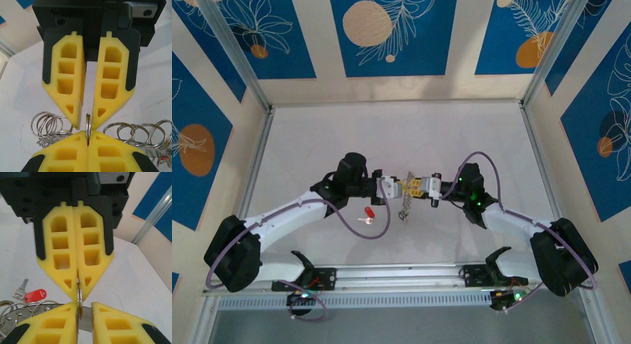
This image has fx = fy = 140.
Determine the left-right offset of the key @ [35, 295] from the fingertips. No need to be exact.
For the key @ [35, 295]: 10 cm left.
how far do the fingers have to go forward to get to the key @ [35, 295]
No need to be exact.
Around 15 cm forward.
